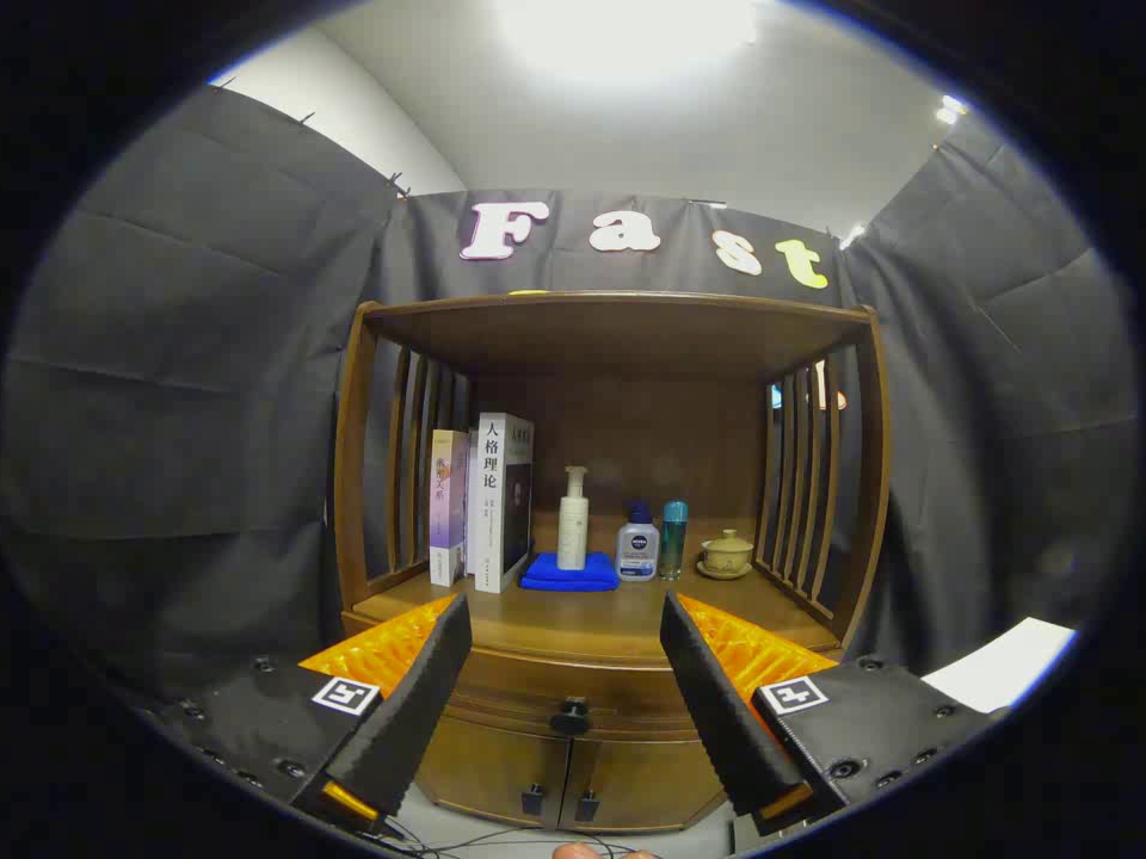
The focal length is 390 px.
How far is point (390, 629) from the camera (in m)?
0.106
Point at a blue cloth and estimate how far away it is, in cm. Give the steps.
Position in the image: (546, 576)
Edge pixels: (525, 572), (615, 572)
Apparent span = 615 − 525 = 90 px
True span ≈ 12.7 cm
Distance = focal length × true span ÷ apparent span = 390 × 12.7 ÷ 90 = 55.0 cm
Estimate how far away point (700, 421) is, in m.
0.677
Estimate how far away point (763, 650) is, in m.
0.091
